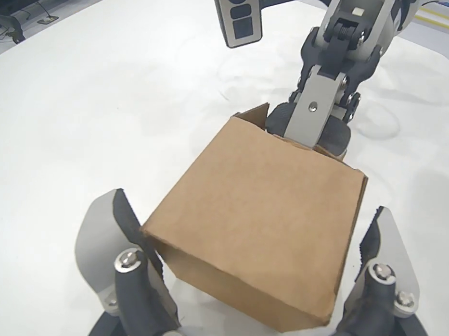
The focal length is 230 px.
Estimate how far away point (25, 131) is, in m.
0.206
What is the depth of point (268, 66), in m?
0.309
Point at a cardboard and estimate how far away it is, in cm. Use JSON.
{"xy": [256, 225], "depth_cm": 10.5}
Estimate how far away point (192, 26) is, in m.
0.342
